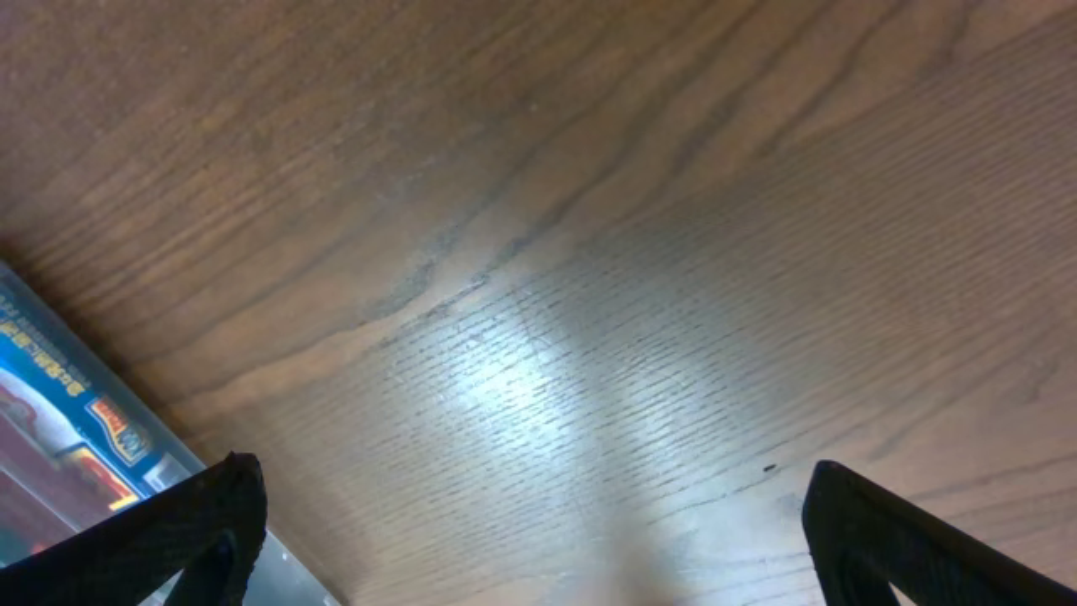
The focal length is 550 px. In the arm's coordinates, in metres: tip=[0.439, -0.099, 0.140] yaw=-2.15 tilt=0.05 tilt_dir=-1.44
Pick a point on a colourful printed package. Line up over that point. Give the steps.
Colourful printed package: pixel (91, 453)
Going straight down, the gripper lands at: (523, 246)
Offset right in the image: about -0.195 m
Offset up in the image: about -0.089 m
Image right, in the arm's axes = (cos(yaw), sin(yaw)) = (cos(-2.15), sin(-2.15)) = (-0.547, -0.837)
Image up, in the arm's axes = (-sin(yaw), cos(yaw)) = (0.837, -0.547)
Move = offset right * image right + offset up * image up = -0.195 * (-0.547, -0.837) + (-0.089) * (0.837, -0.547) = (0.032, 0.212) m
Goal = tip + move = (0.439, -0.099) + (0.032, 0.212) = (0.471, 0.113) m
Distance to move = sqrt(0.032^2 + 0.212^2) = 0.214 m
Lined up to begin with (within 0.02 m)? 0.214 >= 0.02, so no
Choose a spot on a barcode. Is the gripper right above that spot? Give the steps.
Barcode: pixel (159, 473)
Going straight down, the gripper lands at: (523, 246)
Offset right in the image: about -0.173 m
Offset up in the image: about -0.105 m
Image right, in the arm's axes = (cos(yaw), sin(yaw)) = (cos(-2.15), sin(-2.15)) = (-0.547, -0.837)
Image up, in the arm's axes = (-sin(yaw), cos(yaw)) = (0.837, -0.547)
Move = offset right * image right + offset up * image up = -0.173 * (-0.547, -0.837) + (-0.105) * (0.837, -0.547) = (0.007, 0.202) m
Goal = tip + move = (0.439, -0.099) + (0.007, 0.202) = (0.446, 0.103) m
Distance to move = sqrt(0.007^2 + 0.202^2) = 0.202 m
Lined up (within 0.02 m)? 0.202 >= 0.02, so no
